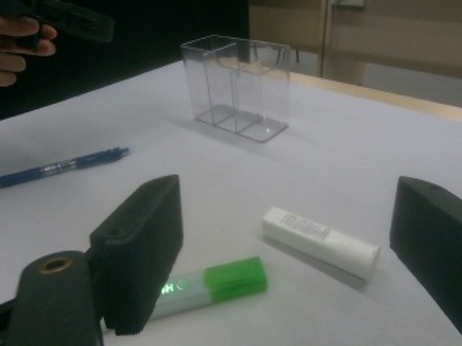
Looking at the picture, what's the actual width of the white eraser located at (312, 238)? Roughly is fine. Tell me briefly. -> I'd put it at 1 inch.
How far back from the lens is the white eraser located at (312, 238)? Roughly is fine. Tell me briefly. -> Looks like 9 inches.
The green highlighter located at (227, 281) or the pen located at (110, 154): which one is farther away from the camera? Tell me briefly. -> It's the pen.
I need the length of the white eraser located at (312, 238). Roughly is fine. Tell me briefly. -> Estimated 3 inches.
